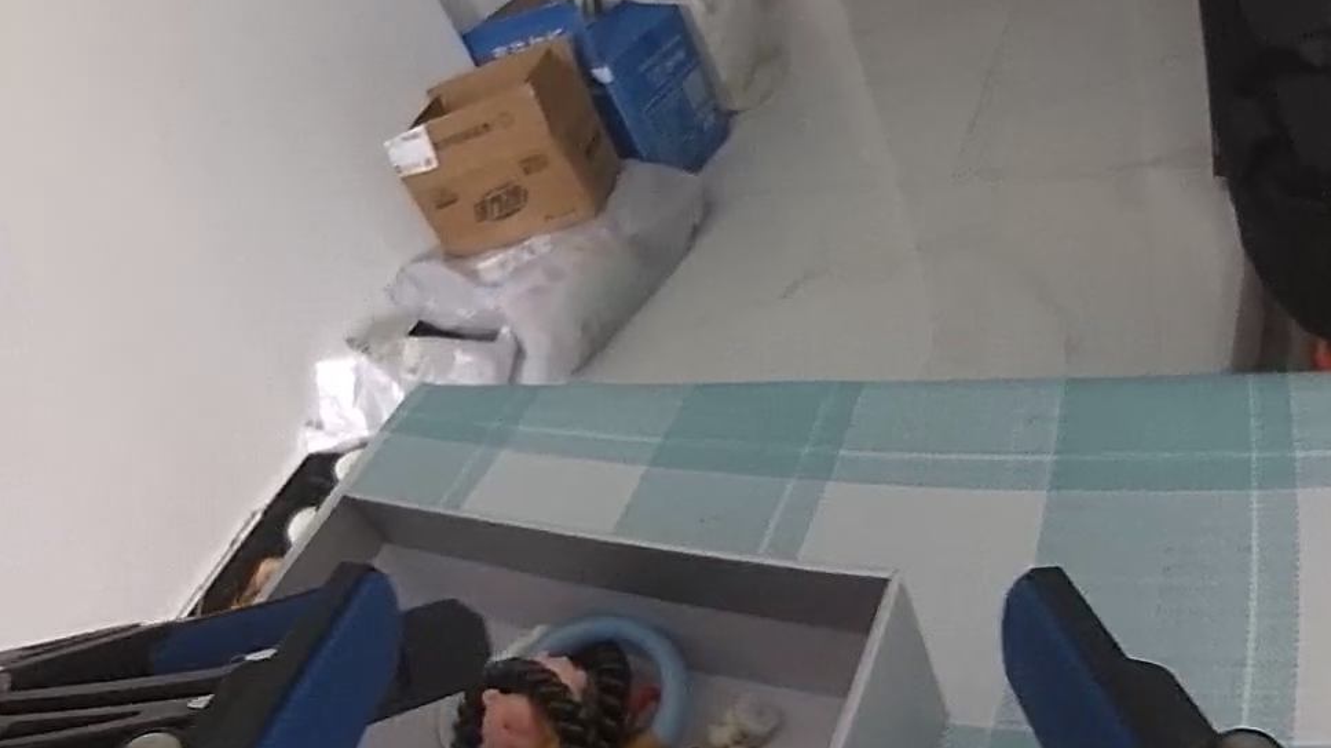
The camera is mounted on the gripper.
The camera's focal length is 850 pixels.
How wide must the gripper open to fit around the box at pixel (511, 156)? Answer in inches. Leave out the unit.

11.3

